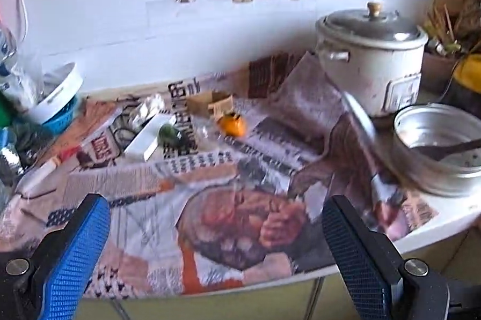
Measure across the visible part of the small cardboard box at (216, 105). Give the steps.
Actual size ≈ 11.1 cm
Edges: (187, 105), (233, 105)
Apparent size = 233 - 187 = 46 px
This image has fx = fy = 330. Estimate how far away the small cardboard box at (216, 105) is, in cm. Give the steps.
Distance = focal length × actual size / apparent size = 330 × 11.1 / 46 = 79.6 cm
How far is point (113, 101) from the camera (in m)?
0.84
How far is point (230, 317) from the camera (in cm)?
50.3
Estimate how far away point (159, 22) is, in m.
0.79
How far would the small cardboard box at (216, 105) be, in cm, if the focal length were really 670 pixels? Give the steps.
Distance = focal length × actual size / apparent size = 670 × 11.1 / 46 = 161.7 cm
